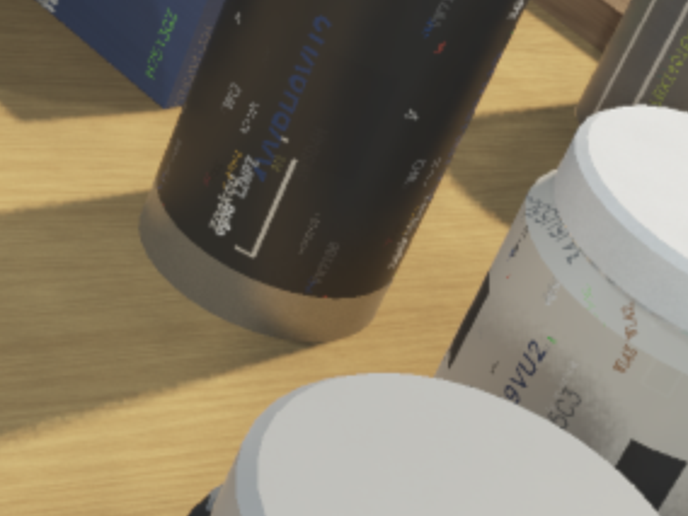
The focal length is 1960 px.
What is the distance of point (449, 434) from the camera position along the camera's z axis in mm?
257

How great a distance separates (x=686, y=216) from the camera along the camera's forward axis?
395mm

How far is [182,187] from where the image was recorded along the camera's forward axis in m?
0.510

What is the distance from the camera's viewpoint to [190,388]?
1.591 feet

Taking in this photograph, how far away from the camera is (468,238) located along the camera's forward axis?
0.597 meters

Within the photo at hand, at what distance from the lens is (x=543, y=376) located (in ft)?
1.314
